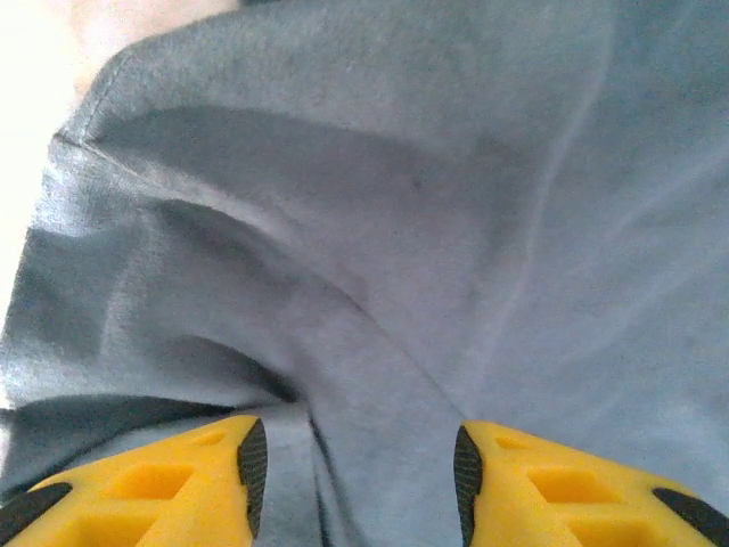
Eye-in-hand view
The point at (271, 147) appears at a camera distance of 13.1 cm.
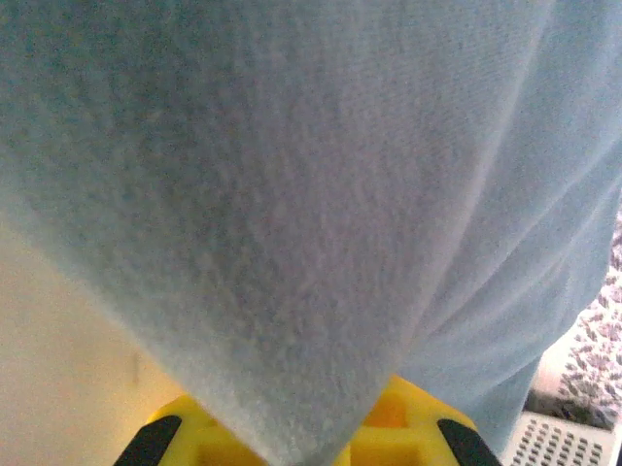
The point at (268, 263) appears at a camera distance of 6.0 cm.
